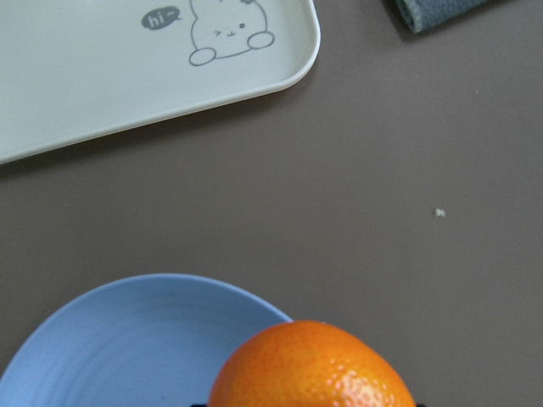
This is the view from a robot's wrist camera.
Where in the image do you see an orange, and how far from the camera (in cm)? (x=315, y=370), 12 cm
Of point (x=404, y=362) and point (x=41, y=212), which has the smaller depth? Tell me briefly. Closer: point (x=404, y=362)
